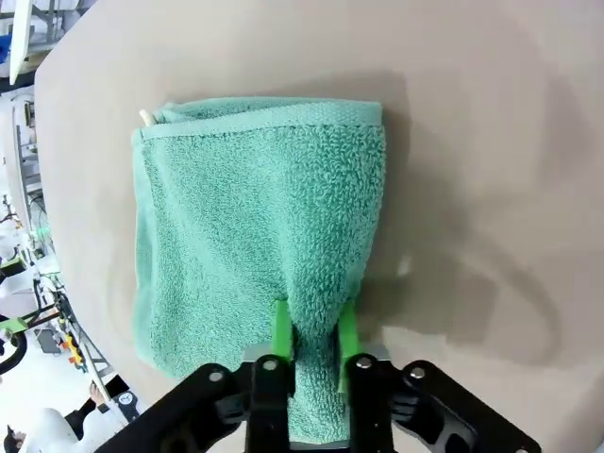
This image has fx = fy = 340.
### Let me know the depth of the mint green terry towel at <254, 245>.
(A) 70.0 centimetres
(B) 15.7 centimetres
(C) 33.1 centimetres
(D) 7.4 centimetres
(B) 15.7 centimetres

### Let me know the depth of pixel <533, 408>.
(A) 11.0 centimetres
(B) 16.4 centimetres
(A) 11.0 centimetres

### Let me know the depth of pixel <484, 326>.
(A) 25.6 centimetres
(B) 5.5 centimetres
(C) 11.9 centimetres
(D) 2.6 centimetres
(C) 11.9 centimetres

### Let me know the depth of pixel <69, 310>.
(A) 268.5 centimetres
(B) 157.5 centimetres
(B) 157.5 centimetres

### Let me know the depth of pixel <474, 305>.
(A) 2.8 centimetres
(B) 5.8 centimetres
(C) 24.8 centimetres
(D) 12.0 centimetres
(D) 12.0 centimetres

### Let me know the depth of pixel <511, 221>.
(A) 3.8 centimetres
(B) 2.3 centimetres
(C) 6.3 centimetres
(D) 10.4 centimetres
(D) 10.4 centimetres

